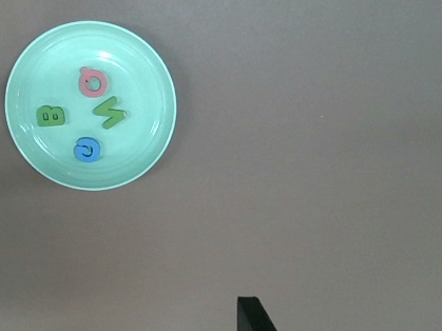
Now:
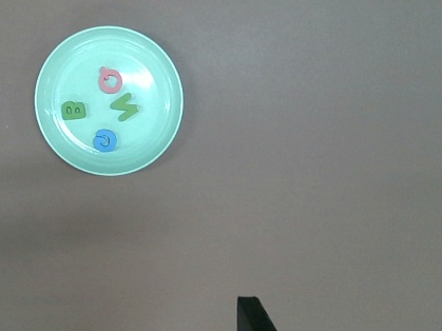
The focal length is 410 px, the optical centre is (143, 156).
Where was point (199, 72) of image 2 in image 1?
[195, 73]
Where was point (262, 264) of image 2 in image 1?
[255, 276]
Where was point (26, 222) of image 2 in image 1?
[1, 237]
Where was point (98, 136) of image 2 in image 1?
[79, 145]
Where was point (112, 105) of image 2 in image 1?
[95, 111]
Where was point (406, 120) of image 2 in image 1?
[418, 129]
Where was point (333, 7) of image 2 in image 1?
[350, 1]
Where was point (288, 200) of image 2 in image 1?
[286, 212]
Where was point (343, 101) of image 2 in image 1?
[352, 108]
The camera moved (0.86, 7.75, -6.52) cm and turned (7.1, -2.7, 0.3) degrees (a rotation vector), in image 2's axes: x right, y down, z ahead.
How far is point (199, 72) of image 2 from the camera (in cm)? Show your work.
Match in image 1: (195, 73)
Lens distortion: small
With the camera's turn undone = (195, 73) rotated by (-7.1, 2.7, -0.3) degrees = (213, 124)
Parallax in y = 124 - 72 = 52 px
Pixels from centre = 124 - 156 = -32 px
Depth = (focal length × move down - pixels from centre × move ahead) / parallax = (410 × 7.75 - (-32) × (-6.52)) / 52 = (3177.5 - 208.64) / 52 = 2968.86 / 52 = 57.1 cm
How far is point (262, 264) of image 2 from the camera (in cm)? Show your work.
Match in image 1: (255, 276)
Lens distortion: small
With the camera's turn undone = (255, 276) rotated by (-7.1, 2.7, -0.3) degrees = (283, 335)
Parallax in y = 335 - 264 = 71 px
Pixels from centre = 335 - 156 = 179 px
Depth = (focal length × move down - pixels from centre × move ahead) / parallax = (410 × 7.75 - 179 × (-6.52)) / 71 = (3177.5 - (-1167.08)) / 71 = 4344.58 / 71 = 61.2 cm
